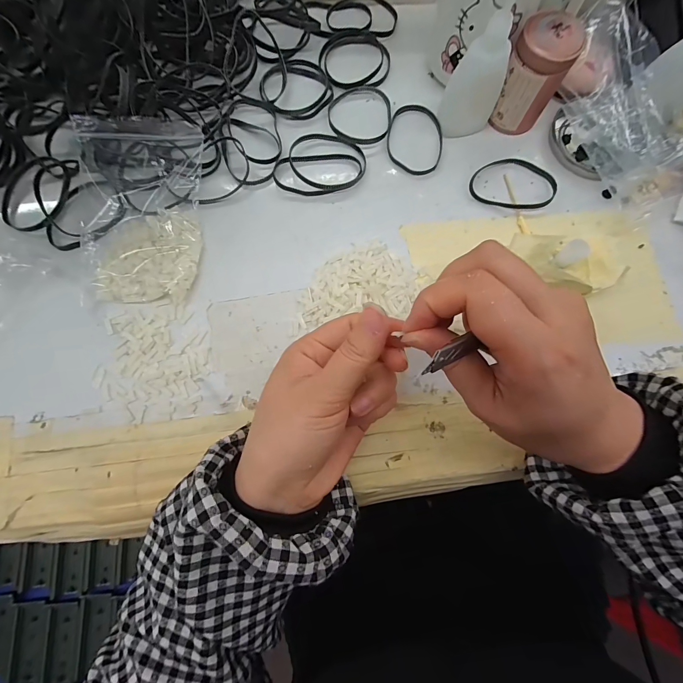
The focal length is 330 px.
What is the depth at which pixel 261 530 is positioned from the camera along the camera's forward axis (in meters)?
0.166

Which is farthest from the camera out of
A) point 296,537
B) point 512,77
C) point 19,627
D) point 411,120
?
point 19,627

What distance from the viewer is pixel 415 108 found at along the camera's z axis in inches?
11.53

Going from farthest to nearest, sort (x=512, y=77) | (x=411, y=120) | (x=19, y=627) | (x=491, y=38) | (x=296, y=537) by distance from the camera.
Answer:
(x=19, y=627) > (x=411, y=120) > (x=512, y=77) > (x=491, y=38) > (x=296, y=537)

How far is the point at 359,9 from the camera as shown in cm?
31.8

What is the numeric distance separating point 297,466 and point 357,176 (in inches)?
9.25

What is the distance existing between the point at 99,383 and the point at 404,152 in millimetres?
304

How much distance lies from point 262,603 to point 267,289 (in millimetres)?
206

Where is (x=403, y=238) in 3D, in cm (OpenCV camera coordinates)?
(5.1, -8.4, 27.0)

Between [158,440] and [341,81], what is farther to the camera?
[341,81]

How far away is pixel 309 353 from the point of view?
0.194 m

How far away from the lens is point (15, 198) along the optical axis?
27.6cm

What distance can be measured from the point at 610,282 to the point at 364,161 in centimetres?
20.5

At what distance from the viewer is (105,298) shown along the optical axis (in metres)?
0.254

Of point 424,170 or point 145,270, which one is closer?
point 145,270

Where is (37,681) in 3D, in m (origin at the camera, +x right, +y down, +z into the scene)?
(-0.400, 0.447, 0.436)

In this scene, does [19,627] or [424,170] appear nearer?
[424,170]

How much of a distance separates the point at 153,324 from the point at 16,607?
1.714ft

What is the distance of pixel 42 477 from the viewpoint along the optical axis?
0.228 meters

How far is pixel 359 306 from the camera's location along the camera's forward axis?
246mm

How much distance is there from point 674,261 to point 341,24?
36.1cm

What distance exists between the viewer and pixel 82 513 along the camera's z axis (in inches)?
8.70

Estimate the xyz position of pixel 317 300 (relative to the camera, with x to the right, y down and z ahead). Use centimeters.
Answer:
(-1.9, -3.1, 25.2)
